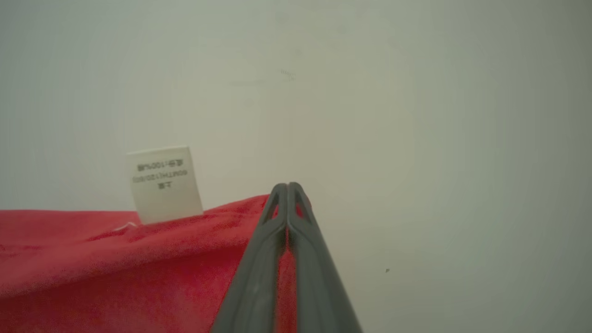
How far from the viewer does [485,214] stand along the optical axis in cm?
32.2

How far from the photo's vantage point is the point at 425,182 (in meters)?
0.33

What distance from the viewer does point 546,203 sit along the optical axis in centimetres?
31.1

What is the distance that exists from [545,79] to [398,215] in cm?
26.7

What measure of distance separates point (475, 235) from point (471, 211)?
3.9 centimetres

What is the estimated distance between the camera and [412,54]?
0.31 m

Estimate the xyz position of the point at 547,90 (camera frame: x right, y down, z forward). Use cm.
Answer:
(34.0, -12.8, 28.7)

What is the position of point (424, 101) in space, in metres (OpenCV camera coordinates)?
(0.177, -0.117, 0.311)

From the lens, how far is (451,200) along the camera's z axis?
324 mm

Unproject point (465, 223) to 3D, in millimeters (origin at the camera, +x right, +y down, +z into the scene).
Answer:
(247, 57, 327)

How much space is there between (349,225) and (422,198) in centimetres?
11.3

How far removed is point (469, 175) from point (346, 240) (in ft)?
0.66

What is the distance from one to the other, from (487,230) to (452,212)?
6.0 centimetres

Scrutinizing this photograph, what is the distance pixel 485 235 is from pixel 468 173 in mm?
98

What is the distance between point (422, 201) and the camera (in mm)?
329

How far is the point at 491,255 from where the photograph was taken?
330 mm

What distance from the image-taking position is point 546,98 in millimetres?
289

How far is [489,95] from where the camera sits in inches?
11.76
